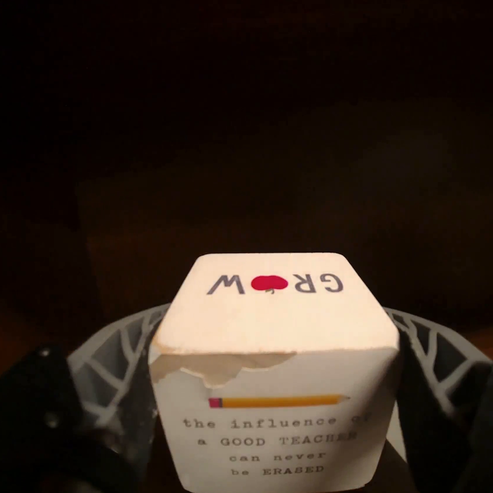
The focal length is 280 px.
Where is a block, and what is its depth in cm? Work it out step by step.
Location: (274, 368)
Opposite edges: (151, 375), (399, 373)
Apparent size = √((399 − 151)² + (375 − 373)²) = 248 px
Actual size ≈ 7.0 cm
Depth = focal length × actual size ÷ apparent size = 280 × 7.0 ÷ 248 = 7.9 cm
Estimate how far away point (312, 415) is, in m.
0.080
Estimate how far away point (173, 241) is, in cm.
36.7
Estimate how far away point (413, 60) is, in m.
0.302
